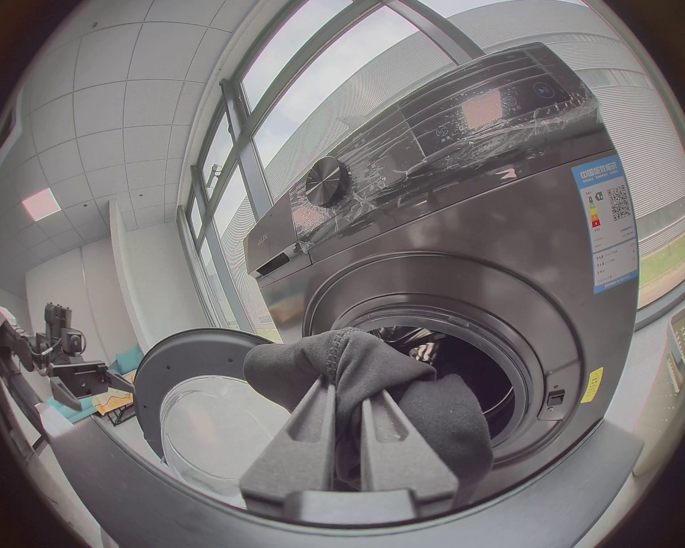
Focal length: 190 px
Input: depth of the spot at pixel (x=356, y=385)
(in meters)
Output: 0.070 meters
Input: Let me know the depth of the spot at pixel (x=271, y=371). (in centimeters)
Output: 9.2 centimeters
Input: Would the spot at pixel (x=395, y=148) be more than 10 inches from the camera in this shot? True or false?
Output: false
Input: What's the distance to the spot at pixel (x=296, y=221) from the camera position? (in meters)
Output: 0.257 meters
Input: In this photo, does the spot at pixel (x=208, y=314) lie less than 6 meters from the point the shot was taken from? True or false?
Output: true
